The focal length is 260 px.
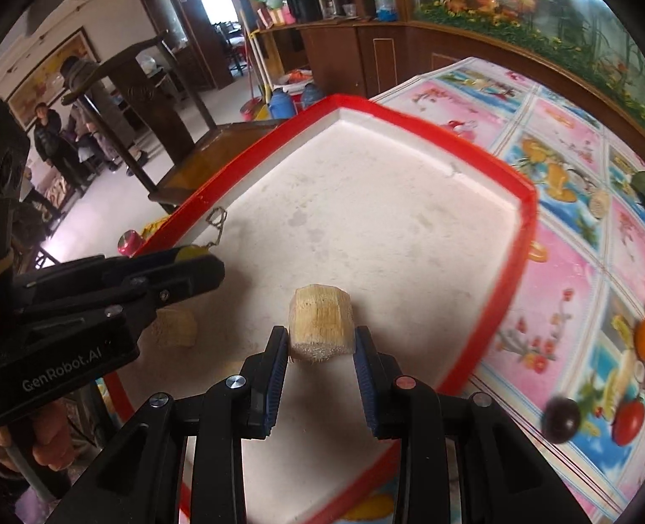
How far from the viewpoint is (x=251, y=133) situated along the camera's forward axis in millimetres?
771

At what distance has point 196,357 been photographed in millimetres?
139

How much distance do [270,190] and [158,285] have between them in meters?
0.123

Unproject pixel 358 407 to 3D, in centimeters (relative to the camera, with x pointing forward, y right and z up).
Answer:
(11.5, 1.8, -7.3)

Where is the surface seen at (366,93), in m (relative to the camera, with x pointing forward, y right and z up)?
(1.173, 0.244, 0.909)

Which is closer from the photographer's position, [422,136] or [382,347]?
[382,347]

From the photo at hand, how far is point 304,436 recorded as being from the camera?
0.363ft

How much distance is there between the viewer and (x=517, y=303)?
128mm

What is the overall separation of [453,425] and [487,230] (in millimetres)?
137

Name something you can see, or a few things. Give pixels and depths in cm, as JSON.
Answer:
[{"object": "cane chunk", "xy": [322, 328], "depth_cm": 10.7}]

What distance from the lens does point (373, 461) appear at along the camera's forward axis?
0.327 ft

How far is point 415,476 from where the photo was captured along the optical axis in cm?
4.0

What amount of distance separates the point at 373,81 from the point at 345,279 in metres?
1.375

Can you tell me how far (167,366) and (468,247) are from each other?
0.210m

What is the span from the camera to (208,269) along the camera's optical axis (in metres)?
0.124

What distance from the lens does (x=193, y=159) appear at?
0.770 metres

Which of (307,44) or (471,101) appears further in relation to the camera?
(307,44)

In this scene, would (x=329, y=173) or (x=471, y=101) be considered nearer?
(x=329, y=173)
